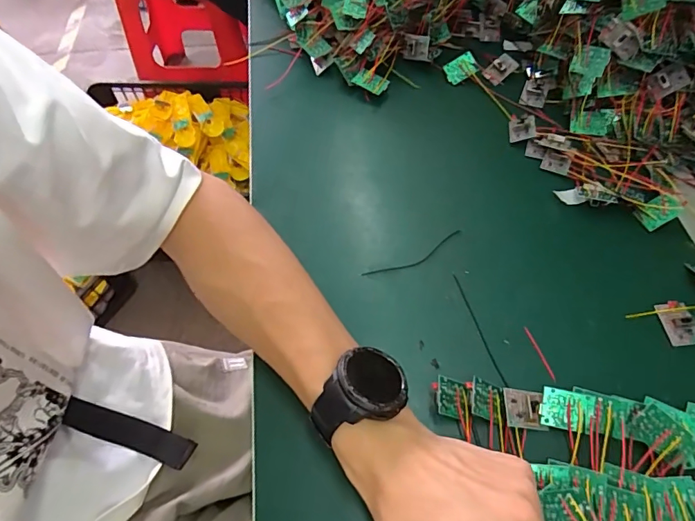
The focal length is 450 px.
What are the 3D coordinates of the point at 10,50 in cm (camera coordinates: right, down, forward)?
(-19.0, -12.1, 27.1)

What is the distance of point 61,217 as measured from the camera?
0.30 metres

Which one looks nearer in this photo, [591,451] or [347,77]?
[591,451]

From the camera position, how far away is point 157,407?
1.458 feet

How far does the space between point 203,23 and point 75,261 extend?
157.6 cm

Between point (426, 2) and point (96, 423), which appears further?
point (426, 2)

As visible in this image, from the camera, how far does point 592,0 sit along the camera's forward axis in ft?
1.34

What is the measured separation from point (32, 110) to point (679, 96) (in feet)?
1.75

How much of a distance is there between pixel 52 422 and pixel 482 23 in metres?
0.61

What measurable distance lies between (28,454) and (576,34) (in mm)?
602

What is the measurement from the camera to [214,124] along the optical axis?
117.5cm

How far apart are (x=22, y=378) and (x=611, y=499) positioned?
1.297 ft

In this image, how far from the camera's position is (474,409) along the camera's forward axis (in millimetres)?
308

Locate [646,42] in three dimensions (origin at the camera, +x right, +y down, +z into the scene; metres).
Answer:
(0.284, -0.206, 0.399)

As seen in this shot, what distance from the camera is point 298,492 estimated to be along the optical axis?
1.020 feet

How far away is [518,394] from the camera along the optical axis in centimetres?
31.8

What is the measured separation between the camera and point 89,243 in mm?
328

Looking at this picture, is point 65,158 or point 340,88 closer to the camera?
point 65,158

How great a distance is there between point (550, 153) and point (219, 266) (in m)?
0.33

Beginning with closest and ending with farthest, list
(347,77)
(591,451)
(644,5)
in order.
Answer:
(591,451) → (644,5) → (347,77)

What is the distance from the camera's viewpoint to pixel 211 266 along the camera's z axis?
0.33m

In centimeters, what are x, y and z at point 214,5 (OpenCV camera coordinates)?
(-34.6, -68.1, 121.4)

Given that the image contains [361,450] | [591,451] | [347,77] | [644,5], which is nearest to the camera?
[361,450]
